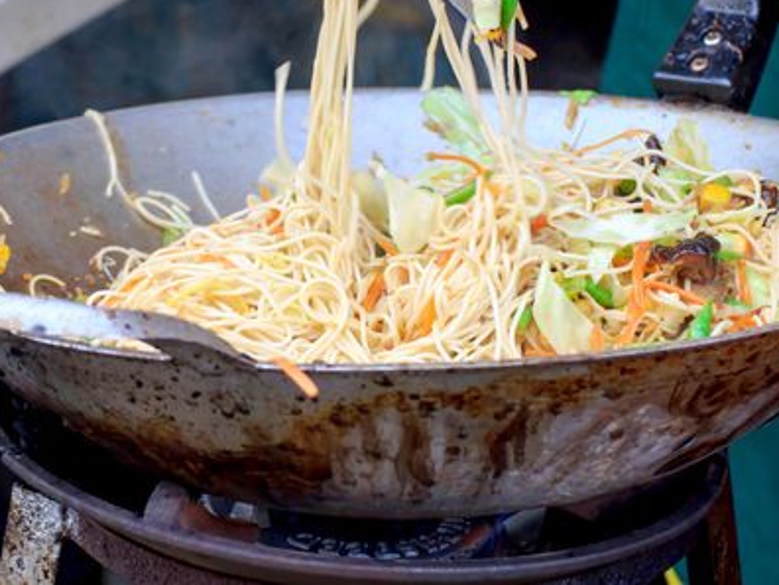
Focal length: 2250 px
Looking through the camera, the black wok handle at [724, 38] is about 1.108 m away.
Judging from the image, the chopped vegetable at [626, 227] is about 0.065 m long.
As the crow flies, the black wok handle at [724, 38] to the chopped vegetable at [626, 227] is 0.113 m.
